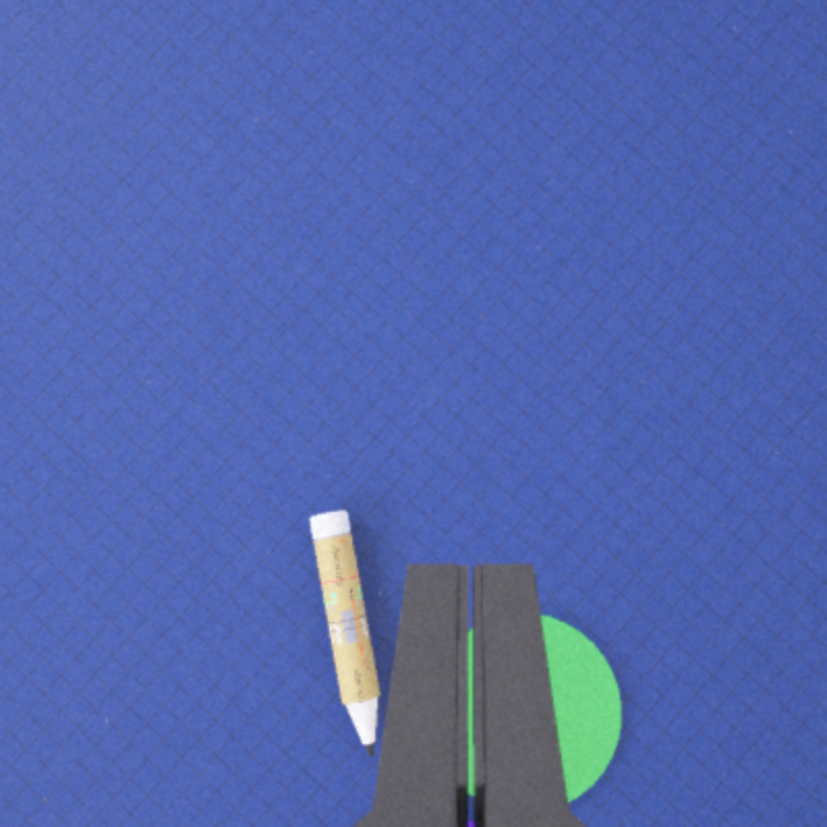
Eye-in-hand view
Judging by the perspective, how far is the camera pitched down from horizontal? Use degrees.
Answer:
82
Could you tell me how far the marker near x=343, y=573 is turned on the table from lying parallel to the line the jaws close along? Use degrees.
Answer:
79
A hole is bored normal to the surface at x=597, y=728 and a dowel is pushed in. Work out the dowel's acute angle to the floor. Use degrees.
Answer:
90
